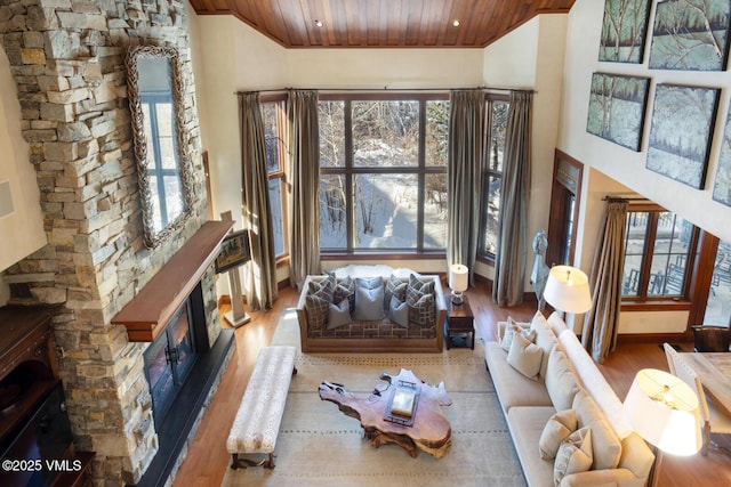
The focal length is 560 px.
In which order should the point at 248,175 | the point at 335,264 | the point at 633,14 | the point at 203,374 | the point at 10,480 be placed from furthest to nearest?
1. the point at 335,264
2. the point at 248,175
3. the point at 203,374
4. the point at 633,14
5. the point at 10,480

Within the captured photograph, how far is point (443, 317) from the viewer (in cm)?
716

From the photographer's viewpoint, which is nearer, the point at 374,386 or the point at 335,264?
the point at 374,386

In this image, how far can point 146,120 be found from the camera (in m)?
5.09

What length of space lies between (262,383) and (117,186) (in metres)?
2.67

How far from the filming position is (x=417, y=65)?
859 cm

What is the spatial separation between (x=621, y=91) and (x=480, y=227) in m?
3.76

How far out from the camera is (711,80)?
4258mm

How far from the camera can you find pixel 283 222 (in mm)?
9180

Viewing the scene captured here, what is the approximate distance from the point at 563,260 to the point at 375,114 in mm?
3657

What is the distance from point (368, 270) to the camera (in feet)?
30.2

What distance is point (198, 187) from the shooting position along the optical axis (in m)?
6.52

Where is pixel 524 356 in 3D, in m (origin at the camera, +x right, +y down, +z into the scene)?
(1.73, 1.23, 6.07)

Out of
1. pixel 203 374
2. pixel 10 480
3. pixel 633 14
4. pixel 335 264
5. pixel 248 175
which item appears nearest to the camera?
pixel 10 480

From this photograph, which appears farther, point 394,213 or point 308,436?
point 394,213

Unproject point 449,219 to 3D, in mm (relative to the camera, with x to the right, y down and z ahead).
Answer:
(1356, -387, 9023)

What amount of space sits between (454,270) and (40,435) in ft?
16.5

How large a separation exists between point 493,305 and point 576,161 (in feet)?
8.71

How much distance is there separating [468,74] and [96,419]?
6899mm

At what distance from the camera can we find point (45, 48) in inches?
150

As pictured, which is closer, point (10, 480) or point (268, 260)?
point (10, 480)

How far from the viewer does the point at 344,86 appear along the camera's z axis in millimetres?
8633

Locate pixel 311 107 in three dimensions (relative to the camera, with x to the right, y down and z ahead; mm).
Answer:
(-824, -2065, 8492)
